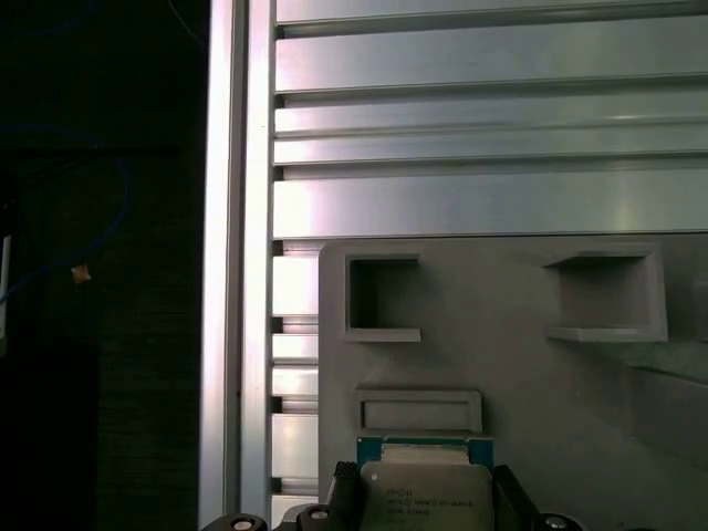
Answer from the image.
From the lens, the cpu near (427, 501) is about 119 millimetres away.
In camera coordinates, the grey fixture plate near (508, 377) has a depth of 205 millimetres.
The distance of the grey fixture plate near (508, 377) from the cpu near (427, 501) is about 102 millimetres.
The camera depth at pixel (437, 507) is 118 millimetres.
From pixel (350, 406) to pixel (437, 507) it is 95 millimetres.
Pixel (457, 320) and pixel (63, 303) sit about 1188 millimetres from each other.
The vector from pixel (113, 118) to pixel (194, 114) has a length of 221 millimetres.
